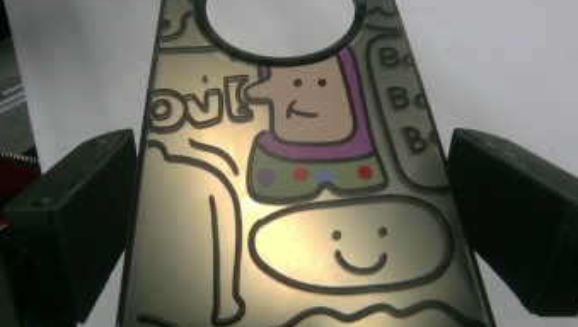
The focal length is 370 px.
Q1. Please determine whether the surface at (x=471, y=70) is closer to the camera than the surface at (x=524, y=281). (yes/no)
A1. No.

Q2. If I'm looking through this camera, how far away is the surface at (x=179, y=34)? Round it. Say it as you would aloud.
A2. Ten centimetres.

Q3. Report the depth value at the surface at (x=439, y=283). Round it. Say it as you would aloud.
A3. Seven centimetres.

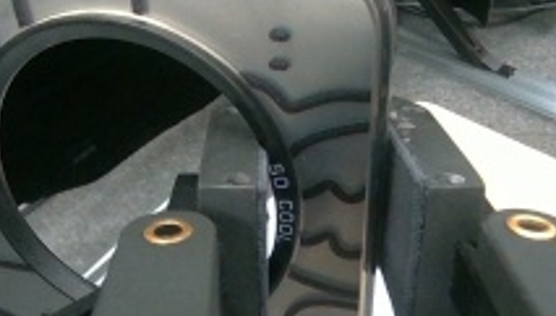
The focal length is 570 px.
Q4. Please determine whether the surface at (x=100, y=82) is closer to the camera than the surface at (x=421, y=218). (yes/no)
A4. No.

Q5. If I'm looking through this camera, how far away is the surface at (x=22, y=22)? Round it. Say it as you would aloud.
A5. Nine centimetres.

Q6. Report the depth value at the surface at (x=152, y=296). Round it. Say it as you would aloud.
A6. Six centimetres.

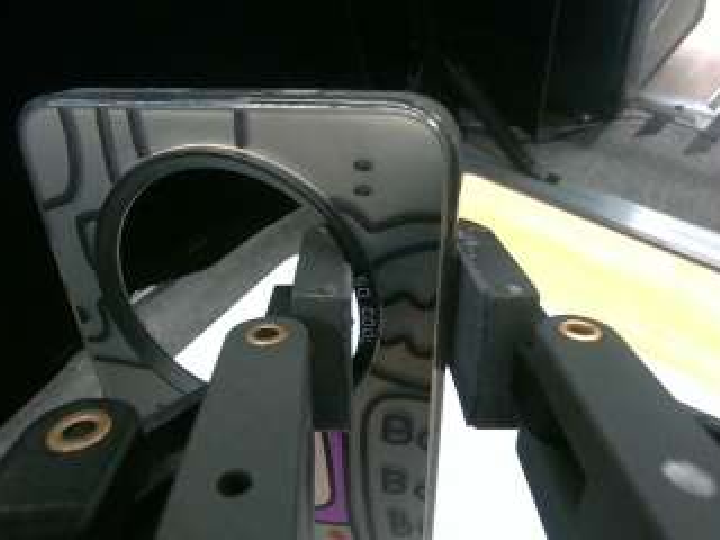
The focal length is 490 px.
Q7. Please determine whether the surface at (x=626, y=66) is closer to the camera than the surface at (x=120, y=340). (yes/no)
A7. No.

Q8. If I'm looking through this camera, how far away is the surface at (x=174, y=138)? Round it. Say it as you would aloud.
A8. Nine centimetres.

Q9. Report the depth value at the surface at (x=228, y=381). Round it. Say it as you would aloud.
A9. Six centimetres.

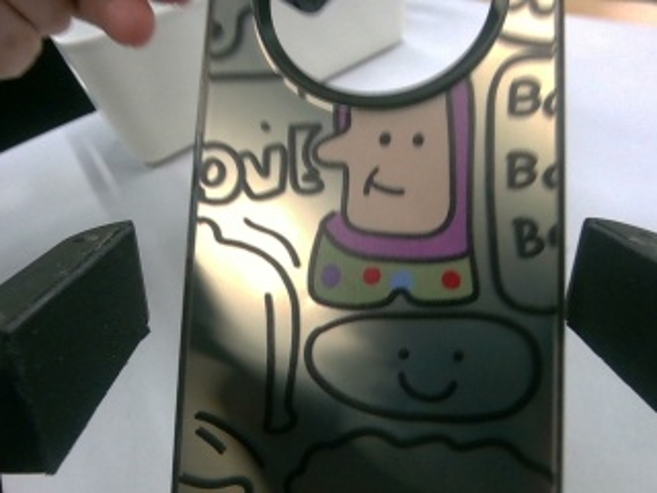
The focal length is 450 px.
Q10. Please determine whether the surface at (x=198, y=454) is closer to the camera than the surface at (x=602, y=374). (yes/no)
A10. Yes.

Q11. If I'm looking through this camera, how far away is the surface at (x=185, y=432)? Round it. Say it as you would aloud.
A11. Nine centimetres.

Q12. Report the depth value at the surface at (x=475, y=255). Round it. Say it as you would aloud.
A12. Nine centimetres.

